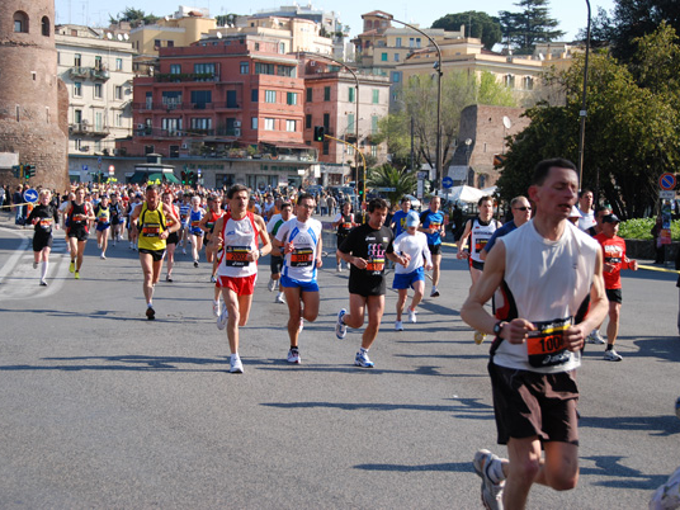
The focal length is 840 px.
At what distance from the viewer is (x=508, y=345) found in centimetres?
437

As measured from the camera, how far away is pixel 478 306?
4.42 meters

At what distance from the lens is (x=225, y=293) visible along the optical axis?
29.6ft

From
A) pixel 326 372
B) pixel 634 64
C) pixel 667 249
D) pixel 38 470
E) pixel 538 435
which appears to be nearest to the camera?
pixel 538 435

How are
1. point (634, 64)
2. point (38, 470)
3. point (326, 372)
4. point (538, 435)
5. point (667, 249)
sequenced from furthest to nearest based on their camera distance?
point (634, 64), point (667, 249), point (326, 372), point (38, 470), point (538, 435)

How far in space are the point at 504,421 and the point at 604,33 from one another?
42.8 meters

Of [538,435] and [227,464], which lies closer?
[538,435]

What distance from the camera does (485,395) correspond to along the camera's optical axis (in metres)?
8.12

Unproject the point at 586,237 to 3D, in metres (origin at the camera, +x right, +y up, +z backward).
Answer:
(1.31, 0.09, -4.49)

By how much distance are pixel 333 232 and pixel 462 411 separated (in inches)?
1237

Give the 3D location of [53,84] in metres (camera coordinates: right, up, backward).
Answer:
(-22.33, 13.32, -65.65)

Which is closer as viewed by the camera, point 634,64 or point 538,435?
point 538,435

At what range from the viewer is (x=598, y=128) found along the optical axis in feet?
109

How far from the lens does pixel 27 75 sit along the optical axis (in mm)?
63605

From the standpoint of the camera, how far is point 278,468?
18.6ft

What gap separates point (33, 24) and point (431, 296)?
57375 mm

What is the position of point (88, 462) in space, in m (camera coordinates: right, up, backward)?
(-1.72, -1.41, -5.73)

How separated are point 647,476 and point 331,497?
7.31 ft

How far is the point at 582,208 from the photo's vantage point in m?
11.2

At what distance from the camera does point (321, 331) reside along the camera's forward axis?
468 inches

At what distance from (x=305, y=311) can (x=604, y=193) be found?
31044mm

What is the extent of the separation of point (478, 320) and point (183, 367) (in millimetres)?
5294

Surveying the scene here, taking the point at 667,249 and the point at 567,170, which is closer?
the point at 567,170
